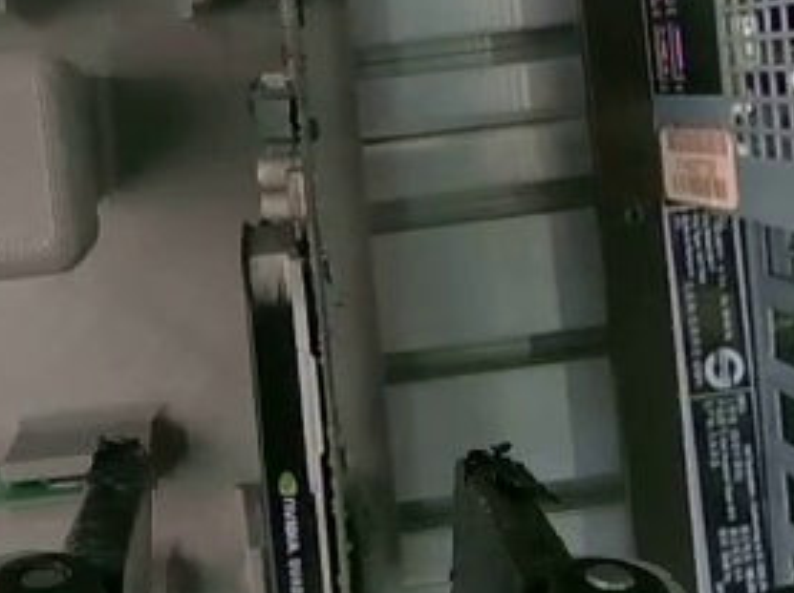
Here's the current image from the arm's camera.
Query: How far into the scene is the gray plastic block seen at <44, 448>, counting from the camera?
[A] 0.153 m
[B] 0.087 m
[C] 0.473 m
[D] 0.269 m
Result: [D]
